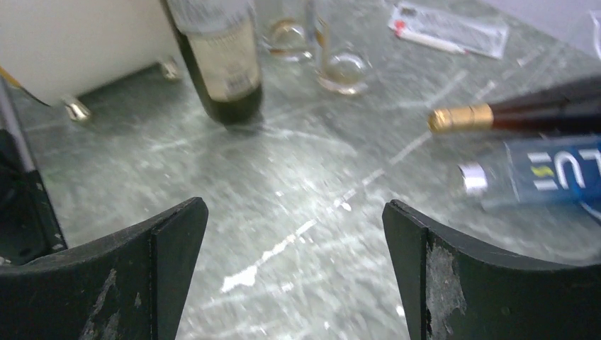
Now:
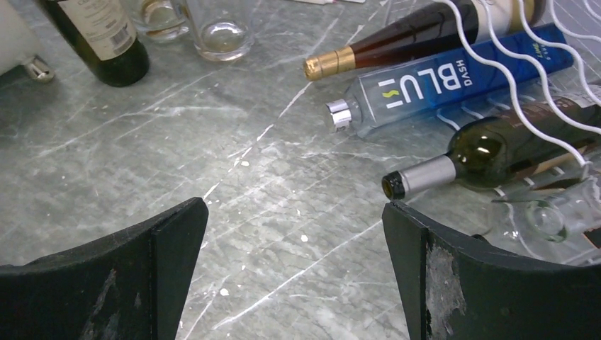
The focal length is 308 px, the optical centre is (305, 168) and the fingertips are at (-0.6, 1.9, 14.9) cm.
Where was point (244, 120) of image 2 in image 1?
[352, 158]
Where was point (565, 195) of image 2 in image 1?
out of view
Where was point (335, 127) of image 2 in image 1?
[462, 193]
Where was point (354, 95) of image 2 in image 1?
[495, 162]
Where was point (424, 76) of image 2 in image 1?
[588, 162]
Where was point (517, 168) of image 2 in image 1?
out of view
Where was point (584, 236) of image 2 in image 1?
out of view
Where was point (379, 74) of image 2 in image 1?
[531, 145]
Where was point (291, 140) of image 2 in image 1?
[400, 192]
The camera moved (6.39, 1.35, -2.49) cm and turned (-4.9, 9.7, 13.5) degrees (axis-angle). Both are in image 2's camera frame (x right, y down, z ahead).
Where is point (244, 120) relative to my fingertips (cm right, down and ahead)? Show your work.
Match in image 1: (352, 158)
Lens distortion: small
Corrected for the turn = (352, 158) rotated by (4.9, -9.7, -13.5) degrees = (293, 127)
Disparity in x = 293 - 244 = 49 px
Pixels from centre = 293 - 305 = -12 px
Depth = (focal length × move right - pixels from centre × move ahead) / disparity = (308 × 6.39 - (-12) × (-2.49)) / 49 = (1968.12 - 29.88) / 49 = 1938.24 / 49 = 39.6 cm
Right of the camera = (x - centre x) × depth / focal length = (244 - 305) × 39.6 / 308 = -7.8 cm
Down from the camera = (y - centre y) × depth / focal length = (120 - 168) × 39.6 / 308 = -6.2 cm
From the fingertips = (right, down, depth) - fingertips = (-7.8, -6.2, 39.6) - (-0.6, 1.9, 14.9) = (-7.2, -8.1, 24.7) cm
Between the fingers? no
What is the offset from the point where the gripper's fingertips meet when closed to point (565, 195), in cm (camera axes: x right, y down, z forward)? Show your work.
Match in image 1: out of view, so can't triangulate
Depth by eye ≈ 20.1 cm
Right of the camera ≈ 17.2 cm
Down from the camera ≈ 1.8 cm
From the fingertips = (right, down, depth) - fingertips = (17.2, 1.8, 20.1) - (-0.6, 1.9, 14.9) = (17.8, -0.1, 5.2) cm
Between the fingers? no
